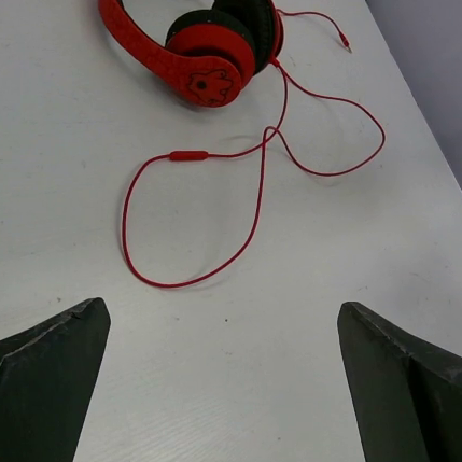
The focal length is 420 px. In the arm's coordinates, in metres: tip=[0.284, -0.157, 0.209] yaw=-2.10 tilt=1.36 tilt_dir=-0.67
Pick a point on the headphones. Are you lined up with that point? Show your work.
Headphones: at (219, 45)
Going straight down, the gripper lands at: (82, 381)
Offset right in the image: about 0.053 m
Offset up in the image: about 0.285 m
Image right, in the arm's axes = (cos(yaw), sin(yaw)) = (cos(-2.10), sin(-2.10)) = (-0.505, -0.863)
Image up, in the arm's axes = (-sin(yaw), cos(yaw)) = (0.863, -0.505)
Move = offset right * image right + offset up * image up = 0.053 * (-0.505, -0.863) + 0.285 * (0.863, -0.505) = (0.219, -0.190) m
New position = tip + move = (0.284, -0.157) + (0.219, -0.190) = (0.503, -0.347) m
Distance to move = sqrt(0.219^2 + (-0.190)^2) = 0.290 m
Lined up (within 0.02 m)? 0.290 >= 0.02, so no
